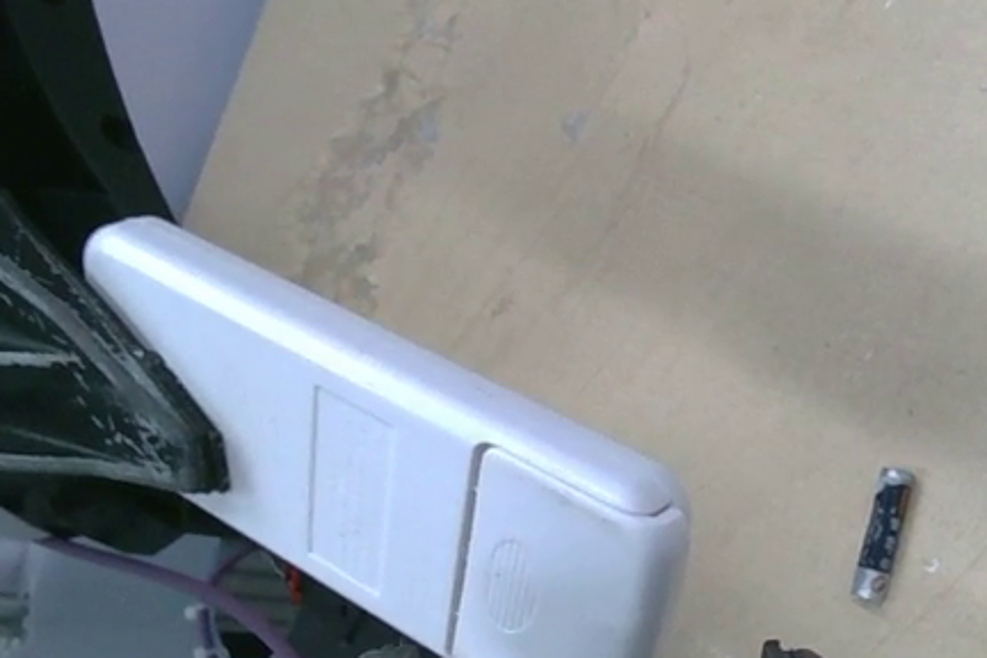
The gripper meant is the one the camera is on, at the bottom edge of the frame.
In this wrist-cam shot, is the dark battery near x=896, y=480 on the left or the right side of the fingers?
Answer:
Right
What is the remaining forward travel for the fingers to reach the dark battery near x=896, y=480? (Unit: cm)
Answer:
Roughly 13.0cm
